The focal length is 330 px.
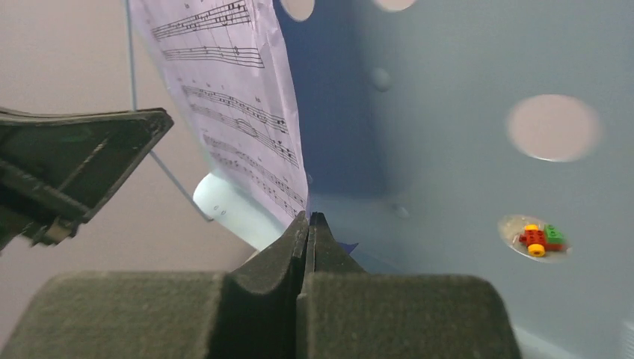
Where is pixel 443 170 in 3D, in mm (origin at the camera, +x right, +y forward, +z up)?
(43, 114, 3)

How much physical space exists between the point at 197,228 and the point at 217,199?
0.47 m

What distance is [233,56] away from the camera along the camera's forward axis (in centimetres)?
15.1

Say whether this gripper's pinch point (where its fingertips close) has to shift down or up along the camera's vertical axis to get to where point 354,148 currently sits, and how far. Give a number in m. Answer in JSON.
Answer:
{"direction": "up", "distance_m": 0.032}

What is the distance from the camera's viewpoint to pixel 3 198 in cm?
18.0

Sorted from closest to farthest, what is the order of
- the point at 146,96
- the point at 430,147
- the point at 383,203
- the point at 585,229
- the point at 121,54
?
the point at 585,229 < the point at 430,147 < the point at 383,203 < the point at 121,54 < the point at 146,96

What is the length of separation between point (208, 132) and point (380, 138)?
0.16 m

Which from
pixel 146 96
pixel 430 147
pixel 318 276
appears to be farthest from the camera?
pixel 146 96

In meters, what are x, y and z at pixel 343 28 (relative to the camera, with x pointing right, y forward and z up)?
(0.007, 0.111, 0.051)

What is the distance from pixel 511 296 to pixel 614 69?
0.09m

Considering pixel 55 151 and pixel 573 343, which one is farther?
pixel 55 151

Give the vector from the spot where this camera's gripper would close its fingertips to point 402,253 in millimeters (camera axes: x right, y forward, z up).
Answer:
(46, 15, -20)

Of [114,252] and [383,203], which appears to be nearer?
[383,203]

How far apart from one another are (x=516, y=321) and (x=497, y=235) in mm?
47

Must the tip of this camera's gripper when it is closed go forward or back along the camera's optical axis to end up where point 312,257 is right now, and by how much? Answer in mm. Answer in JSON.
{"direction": "back", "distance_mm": 59}

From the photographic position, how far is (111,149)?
0.703 ft

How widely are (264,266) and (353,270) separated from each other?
23mm

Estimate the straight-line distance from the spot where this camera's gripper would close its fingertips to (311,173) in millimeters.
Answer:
40

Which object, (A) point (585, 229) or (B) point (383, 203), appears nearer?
(A) point (585, 229)

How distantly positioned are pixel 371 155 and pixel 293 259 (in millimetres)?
65

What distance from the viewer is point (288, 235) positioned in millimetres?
111

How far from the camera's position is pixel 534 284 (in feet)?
0.37

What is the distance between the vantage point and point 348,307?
0.103ft

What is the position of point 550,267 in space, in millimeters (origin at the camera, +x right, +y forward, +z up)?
(74, 105, -29)

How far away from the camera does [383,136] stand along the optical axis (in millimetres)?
126

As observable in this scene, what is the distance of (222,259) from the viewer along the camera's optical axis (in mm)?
791

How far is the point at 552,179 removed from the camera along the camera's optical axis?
0.291 ft
